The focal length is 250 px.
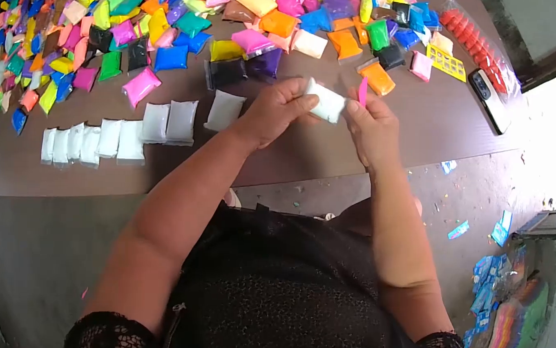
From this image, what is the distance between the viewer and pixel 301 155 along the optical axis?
1.368 feet

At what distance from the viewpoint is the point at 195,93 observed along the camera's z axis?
15.20 inches

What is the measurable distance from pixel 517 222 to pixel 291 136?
5.715ft

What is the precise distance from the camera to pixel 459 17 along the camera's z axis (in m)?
0.410

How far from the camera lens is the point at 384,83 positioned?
39.8cm

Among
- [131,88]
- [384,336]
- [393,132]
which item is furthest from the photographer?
[131,88]

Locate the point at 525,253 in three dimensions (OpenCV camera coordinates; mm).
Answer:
(1669, 625, 1026)

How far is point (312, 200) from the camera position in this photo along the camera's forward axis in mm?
1033

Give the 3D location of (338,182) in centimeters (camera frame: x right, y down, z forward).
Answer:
(25.4, 3.9, 104.4)

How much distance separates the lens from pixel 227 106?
374mm

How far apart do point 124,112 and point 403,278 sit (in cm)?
52.3

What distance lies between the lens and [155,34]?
36.2 centimetres

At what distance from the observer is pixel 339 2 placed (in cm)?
37.3

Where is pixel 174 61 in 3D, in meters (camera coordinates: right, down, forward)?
(-0.186, -0.187, 0.379)

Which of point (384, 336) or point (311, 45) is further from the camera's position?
point (311, 45)

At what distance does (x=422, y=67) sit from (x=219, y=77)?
0.394 meters

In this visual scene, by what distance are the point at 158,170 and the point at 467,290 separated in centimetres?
160.6

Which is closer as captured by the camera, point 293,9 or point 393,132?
point 393,132

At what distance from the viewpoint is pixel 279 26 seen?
37.8cm

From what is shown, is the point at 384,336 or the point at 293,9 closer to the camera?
the point at 384,336

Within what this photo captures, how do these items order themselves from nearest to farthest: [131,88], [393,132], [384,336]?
[384,336], [393,132], [131,88]

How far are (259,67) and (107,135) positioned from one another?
291 mm

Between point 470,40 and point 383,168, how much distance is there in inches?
18.40
